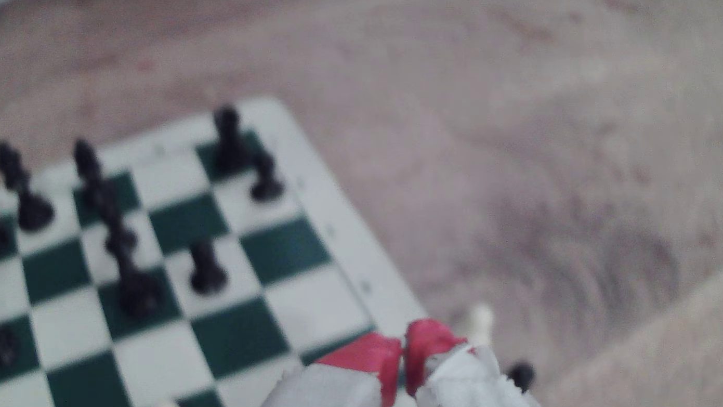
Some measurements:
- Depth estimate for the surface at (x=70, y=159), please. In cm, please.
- The range from the camera to the surface at (x=70, y=159) is 32.7 cm.
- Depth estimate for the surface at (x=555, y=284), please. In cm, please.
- The range from the camera to the surface at (x=555, y=284) is 28.4 cm.
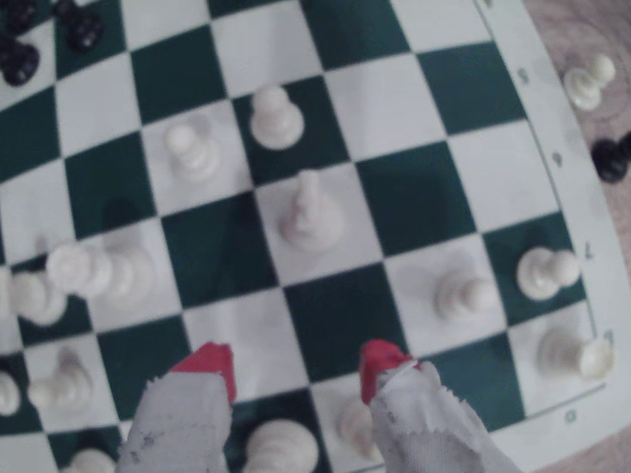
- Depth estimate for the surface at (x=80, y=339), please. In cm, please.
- The range from the camera to the surface at (x=80, y=339) is 18.3 cm.
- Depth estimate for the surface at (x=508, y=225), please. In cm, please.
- The range from the camera to the surface at (x=508, y=225) is 18.4 cm.
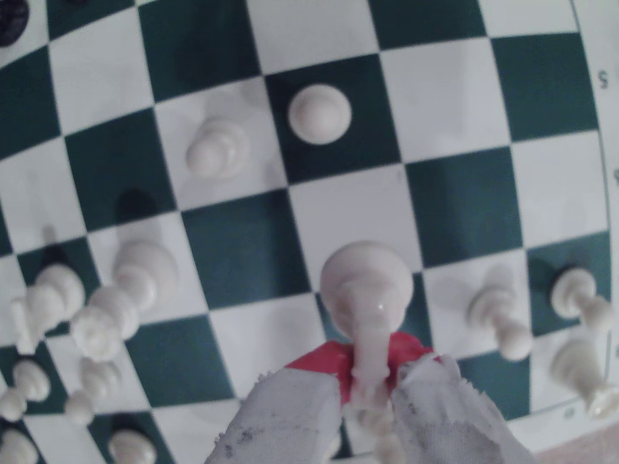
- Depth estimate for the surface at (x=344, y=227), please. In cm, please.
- The range from the camera to the surface at (x=344, y=227) is 17.0 cm.
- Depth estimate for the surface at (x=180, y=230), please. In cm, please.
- The range from the camera to the surface at (x=180, y=230) is 17.2 cm.
